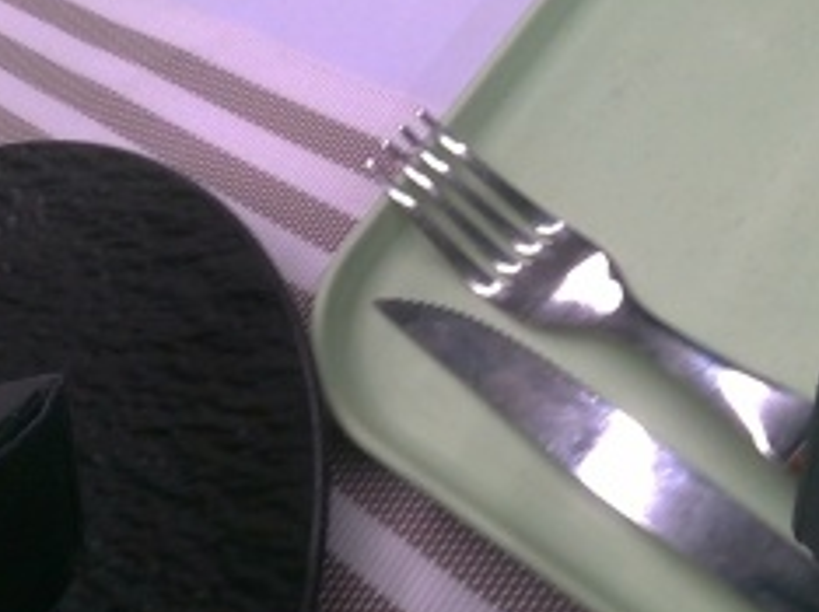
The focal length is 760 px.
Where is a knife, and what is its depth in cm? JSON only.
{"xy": [586, 435], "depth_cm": 15.2}
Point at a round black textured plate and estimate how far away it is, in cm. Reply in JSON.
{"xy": [43, 260], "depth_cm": 19.9}
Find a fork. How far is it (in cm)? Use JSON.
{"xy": [533, 267], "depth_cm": 17.0}
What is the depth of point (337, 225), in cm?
19.5
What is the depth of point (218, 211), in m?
0.177
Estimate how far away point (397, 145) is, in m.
0.199
